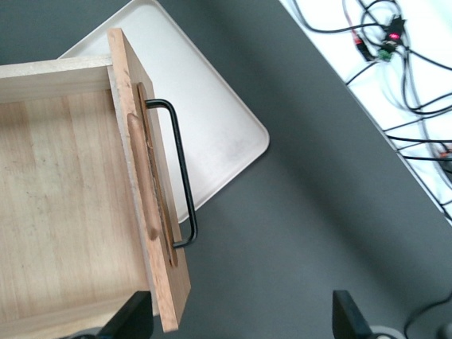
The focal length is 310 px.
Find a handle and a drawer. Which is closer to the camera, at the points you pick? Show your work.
Handle: at (153, 103), depth ~ 32.9 cm
Drawer: at (91, 231), depth ~ 38.1 cm
Comparison: 32.9 < 38.1
Closer to the camera: handle
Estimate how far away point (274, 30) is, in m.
0.606
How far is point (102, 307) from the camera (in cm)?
34.9
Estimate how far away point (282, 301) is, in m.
0.614
